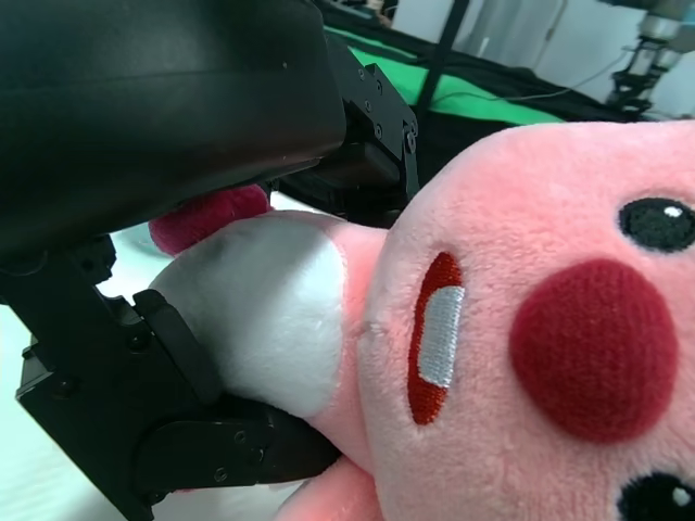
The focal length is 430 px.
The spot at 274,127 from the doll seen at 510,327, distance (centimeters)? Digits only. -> 5.3
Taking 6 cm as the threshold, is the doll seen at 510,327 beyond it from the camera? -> Yes
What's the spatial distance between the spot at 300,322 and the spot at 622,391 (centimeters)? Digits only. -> 6.1
